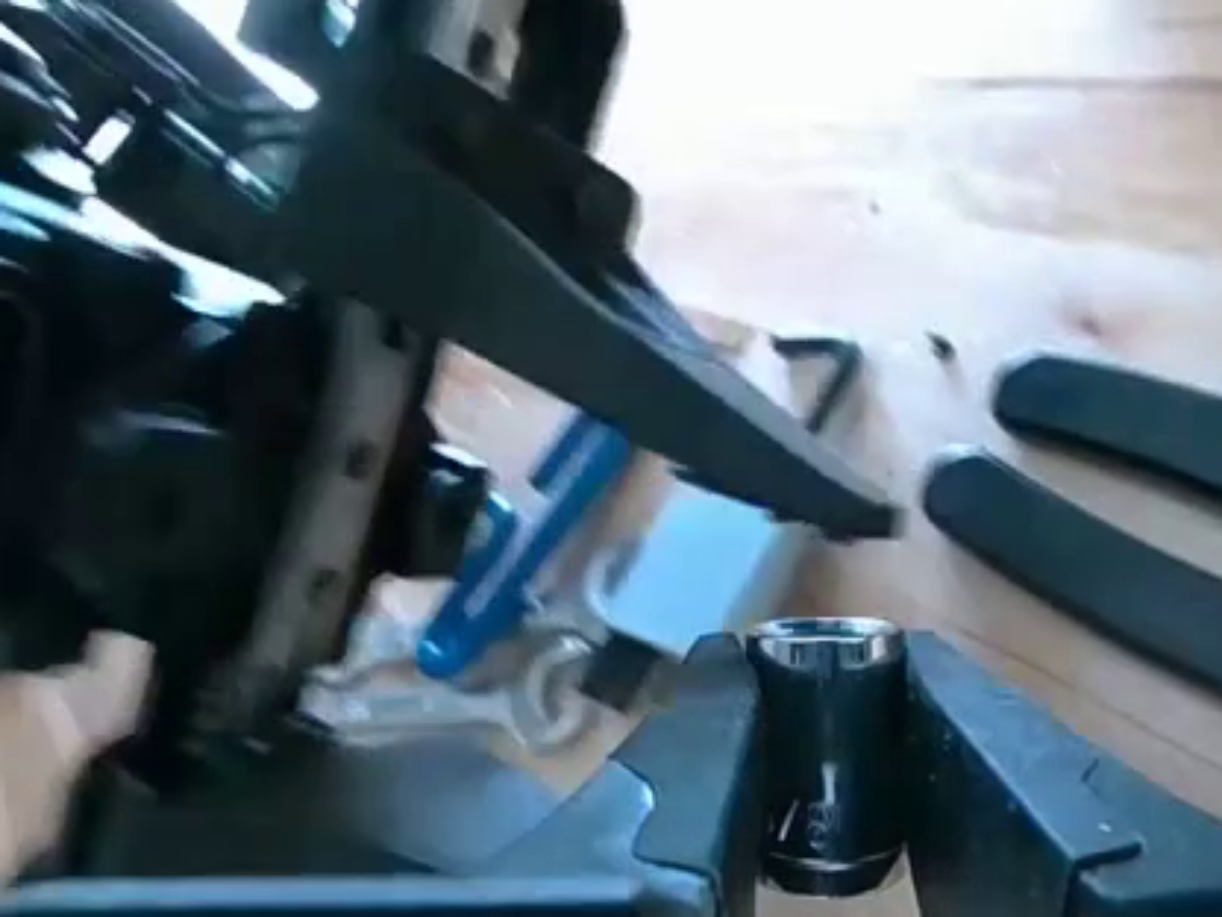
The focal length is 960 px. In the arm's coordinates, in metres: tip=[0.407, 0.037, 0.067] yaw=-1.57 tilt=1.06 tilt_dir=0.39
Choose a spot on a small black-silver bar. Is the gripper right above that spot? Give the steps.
Small black-silver bar: at (818, 753)
Going straight down, the gripper lands at: (831, 674)
Gap right in the image ≈ 0.005 m
Gap up in the image ≈ -0.013 m
Image right, in the arm's axes = (cos(yaw), sin(yaw)) = (cos(-1.57), sin(-1.57)) = (0.001, -1.000)
Image up, in the arm's axes = (-sin(yaw), cos(yaw)) = (1.000, 0.001)
Move = gap right × image right + gap up × image up = 0.005 × (0.001, -1.000) + (-0.013) × (1.000, 0.001) = (-0.013, -0.005) m
Goal = tip + move = (0.407, 0.037) + (-0.013, -0.005) = (0.394, 0.032) m
Length of the move = √((-0.013)² + (-0.005)²) = 0.014 m
Lined up (within 0.02 m)? 0.014 < 0.02, so yes
